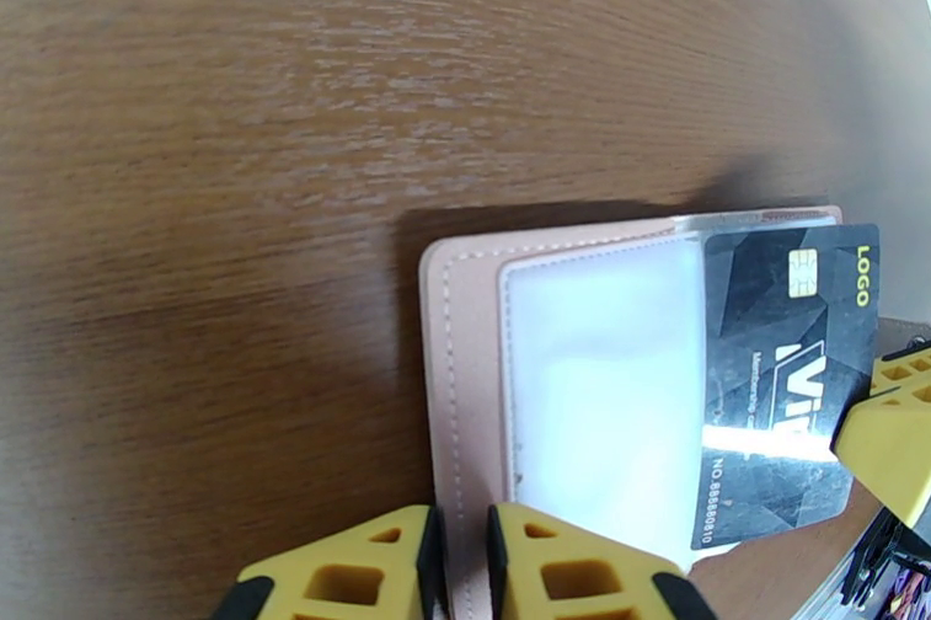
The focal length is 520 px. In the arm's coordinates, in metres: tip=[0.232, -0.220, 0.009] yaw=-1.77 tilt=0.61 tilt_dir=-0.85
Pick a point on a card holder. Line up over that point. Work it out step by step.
Card holder: at (463, 365)
Going straight down, the gripper lands at: (481, 513)
Offset right in the picture ≈ -0.005 m
Offset up in the picture ≈ 0.030 m
Picture right, in the arm's axes = (cos(yaw), sin(yaw)) = (cos(-1.77), sin(-1.77)) = (-0.198, -0.980)
Picture up, in the arm's axes = (-sin(yaw), cos(yaw)) = (0.980, -0.198)
Move = offset right × picture right + offset up × picture up = -0.005 × (-0.198, -0.980) + 0.030 × (0.980, -0.198) = (0.030, -0.001) m
New position = tip + move = (0.232, -0.220) + (0.030, -0.001) = (0.262, -0.221) m
Length of the move = √(0.030² + (-0.001)²) = 0.030 m
Lined up before moving (within 0.02 m)? 0.030 ≥ 0.02, so no
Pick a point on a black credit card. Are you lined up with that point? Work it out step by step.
Black credit card: at (776, 365)
Going straight down, the gripper lands at: (481, 513)
Offset right in the picture ≈ 0.072 m
Offset up in the picture ≈ 0.023 m
Picture right, in the arm's axes = (cos(yaw), sin(yaw)) = (cos(-1.77), sin(-1.77)) = (-0.198, -0.980)
Picture up, in the arm's axes = (-sin(yaw), cos(yaw)) = (0.980, -0.198)
Move = offset right × picture right + offset up × picture up = 0.072 × (-0.198, -0.980) + 0.023 × (0.980, -0.198) = (0.008, -0.075) m
New position = tip + move = (0.232, -0.220) + (0.008, -0.075) = (0.240, -0.295) m
Length of the move = √(0.008² + (-0.075)²) = 0.075 m
Lined up (within 0.02 m)? 0.075 ≥ 0.02, so no
